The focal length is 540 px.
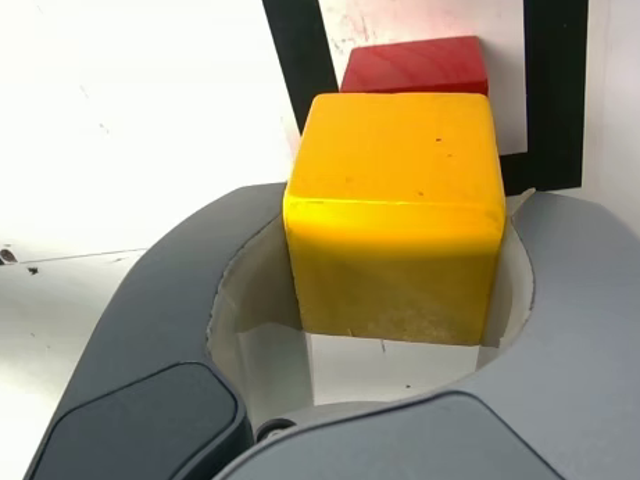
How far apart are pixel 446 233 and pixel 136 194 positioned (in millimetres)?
168

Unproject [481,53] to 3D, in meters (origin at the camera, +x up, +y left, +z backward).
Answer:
(0.055, -0.047, -0.161)

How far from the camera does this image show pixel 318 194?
100mm

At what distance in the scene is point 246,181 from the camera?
0.218 m

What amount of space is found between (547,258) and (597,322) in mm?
15

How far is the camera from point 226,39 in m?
0.184

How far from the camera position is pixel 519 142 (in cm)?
19.3

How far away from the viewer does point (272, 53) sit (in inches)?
7.28

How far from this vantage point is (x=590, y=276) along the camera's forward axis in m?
0.081

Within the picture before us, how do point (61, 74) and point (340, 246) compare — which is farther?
point (61, 74)

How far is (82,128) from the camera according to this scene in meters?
0.213

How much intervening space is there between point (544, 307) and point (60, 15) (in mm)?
187

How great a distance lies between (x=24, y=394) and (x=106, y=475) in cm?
32.9

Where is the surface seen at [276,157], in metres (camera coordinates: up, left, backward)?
(0.032, 0.017, -0.210)

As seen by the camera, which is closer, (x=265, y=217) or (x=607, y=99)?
(x=265, y=217)

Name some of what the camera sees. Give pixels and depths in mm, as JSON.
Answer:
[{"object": "yellow cube", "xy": [396, 212], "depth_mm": 97}, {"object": "red cube", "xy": [413, 64], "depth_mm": 161}]

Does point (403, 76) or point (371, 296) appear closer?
point (371, 296)

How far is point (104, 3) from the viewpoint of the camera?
18.1 centimetres
